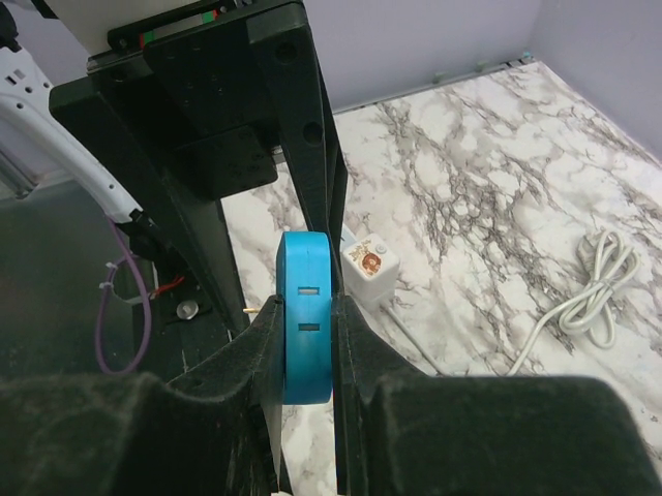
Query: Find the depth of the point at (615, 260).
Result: 21.1 inches.
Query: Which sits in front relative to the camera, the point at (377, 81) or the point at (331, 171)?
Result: The point at (331, 171).
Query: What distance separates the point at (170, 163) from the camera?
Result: 7.0 inches.
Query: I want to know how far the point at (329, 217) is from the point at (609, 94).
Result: 30.6 inches.
